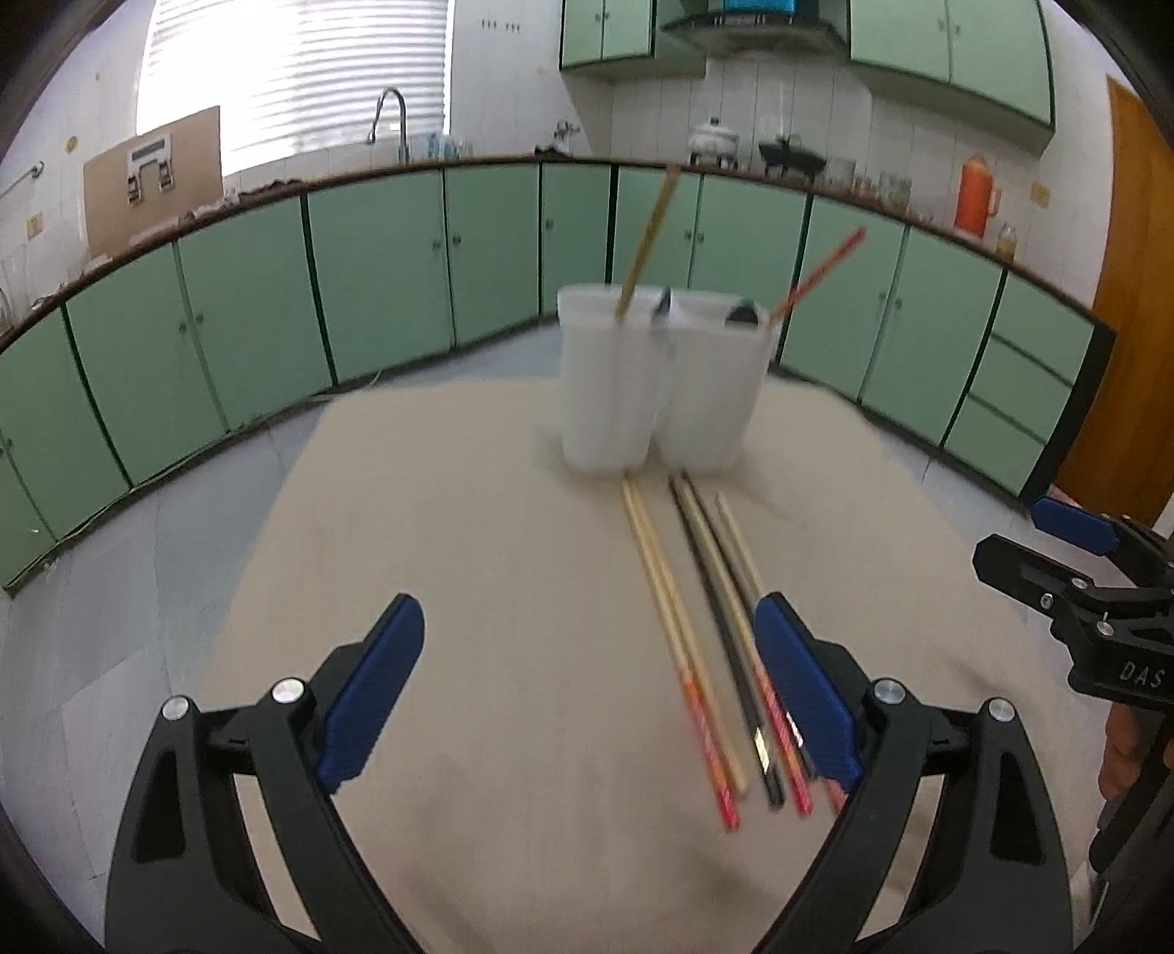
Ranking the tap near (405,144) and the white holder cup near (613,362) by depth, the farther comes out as the tap.
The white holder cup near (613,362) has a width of 0.067 m.
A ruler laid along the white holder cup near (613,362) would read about 0.141 m.
